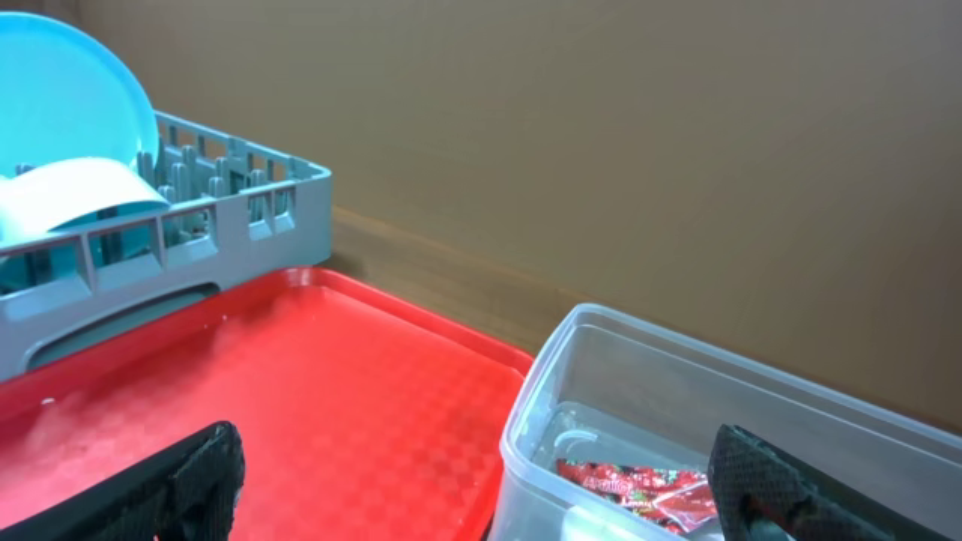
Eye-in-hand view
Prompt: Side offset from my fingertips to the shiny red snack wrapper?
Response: 12.6 centimetres to the right

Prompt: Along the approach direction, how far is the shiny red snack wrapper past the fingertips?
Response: 16.0 centimetres

